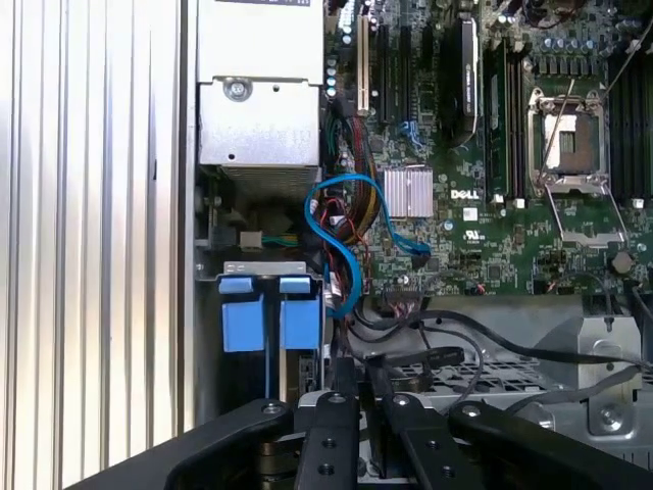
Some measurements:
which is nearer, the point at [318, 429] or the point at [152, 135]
point at [318, 429]
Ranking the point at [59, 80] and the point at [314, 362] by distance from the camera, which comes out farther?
point at [59, 80]
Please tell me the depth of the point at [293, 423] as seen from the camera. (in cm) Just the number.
11
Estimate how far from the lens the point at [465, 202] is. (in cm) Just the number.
37
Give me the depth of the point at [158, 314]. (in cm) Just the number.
36
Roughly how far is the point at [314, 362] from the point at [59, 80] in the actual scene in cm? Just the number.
34
